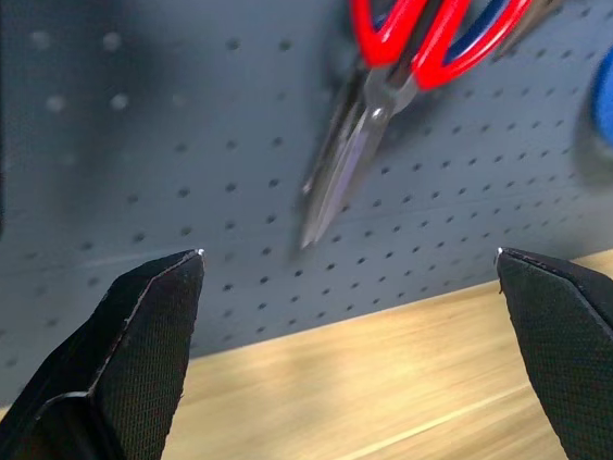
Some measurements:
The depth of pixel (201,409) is 27 centimetres.
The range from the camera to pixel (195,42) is 17 centimetres.
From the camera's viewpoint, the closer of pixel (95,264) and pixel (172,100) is pixel (172,100).
